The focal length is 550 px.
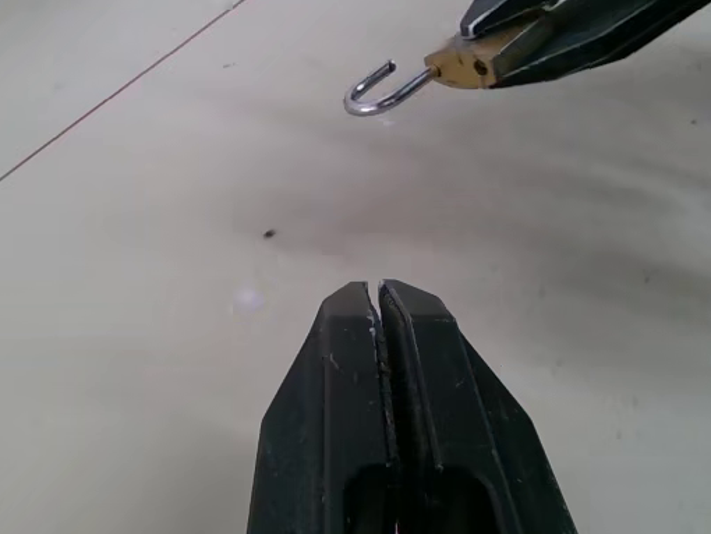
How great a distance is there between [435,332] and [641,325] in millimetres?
103

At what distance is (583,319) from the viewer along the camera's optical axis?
151mm

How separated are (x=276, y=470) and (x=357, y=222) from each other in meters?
0.112

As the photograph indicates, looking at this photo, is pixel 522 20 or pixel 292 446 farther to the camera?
pixel 522 20

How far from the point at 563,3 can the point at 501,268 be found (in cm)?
6.9

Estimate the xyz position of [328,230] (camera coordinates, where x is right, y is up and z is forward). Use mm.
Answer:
(-8, 11, 164)

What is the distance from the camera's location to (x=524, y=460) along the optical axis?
0.203 ft

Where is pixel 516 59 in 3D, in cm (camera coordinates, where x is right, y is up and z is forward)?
(3.6, 4.7, 12.6)

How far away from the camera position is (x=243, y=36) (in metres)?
0.230

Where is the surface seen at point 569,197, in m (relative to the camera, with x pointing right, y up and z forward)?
(0.069, 0.023, 0.181)

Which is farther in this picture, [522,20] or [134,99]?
[134,99]

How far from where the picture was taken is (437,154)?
186 millimetres

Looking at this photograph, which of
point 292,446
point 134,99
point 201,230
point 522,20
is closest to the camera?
point 292,446

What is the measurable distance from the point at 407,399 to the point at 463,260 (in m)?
0.099

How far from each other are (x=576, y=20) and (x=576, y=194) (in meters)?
0.067

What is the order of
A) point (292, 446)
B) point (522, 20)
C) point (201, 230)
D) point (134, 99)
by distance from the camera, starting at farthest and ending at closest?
point (134, 99) > point (201, 230) > point (522, 20) > point (292, 446)

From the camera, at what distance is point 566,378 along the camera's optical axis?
0.139 m

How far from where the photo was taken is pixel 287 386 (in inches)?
2.76

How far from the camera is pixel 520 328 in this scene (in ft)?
0.484

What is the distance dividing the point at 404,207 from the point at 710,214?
0.100 m

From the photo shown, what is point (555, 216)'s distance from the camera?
17.5cm

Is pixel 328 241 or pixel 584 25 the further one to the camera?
pixel 328 241

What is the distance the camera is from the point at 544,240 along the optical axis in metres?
0.168
